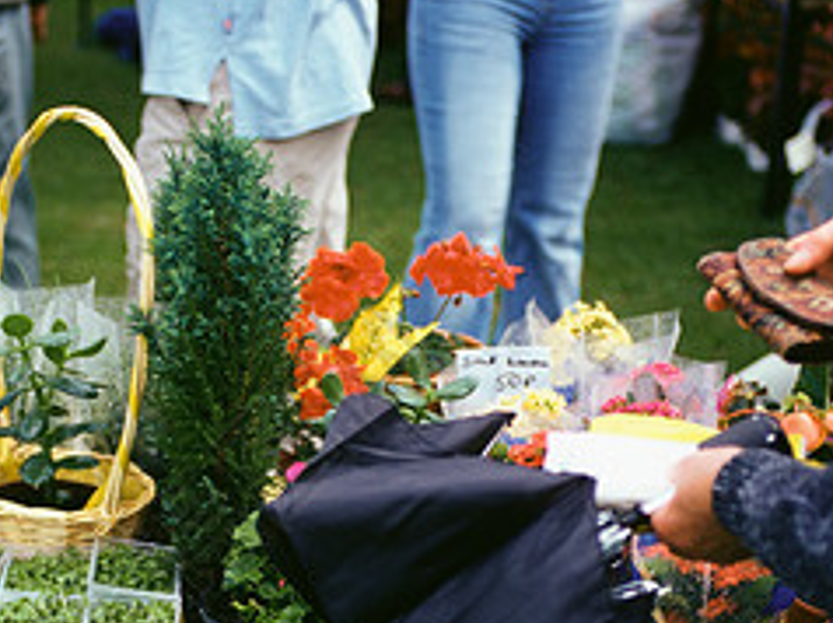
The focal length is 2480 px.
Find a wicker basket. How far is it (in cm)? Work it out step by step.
Pixel: (8, 456)
Endpoints: (47, 547), (89, 113)
Size in pixels = √((89 - 47)² + (547 - 113)²) = 436 px
True size ≈ 37.4 cm
Depth = focal length · true size / size in pixels = 2480 · 37.4 / 436 = 212.7 cm
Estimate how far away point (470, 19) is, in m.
3.01
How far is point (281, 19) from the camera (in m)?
2.93
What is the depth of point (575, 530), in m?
1.77
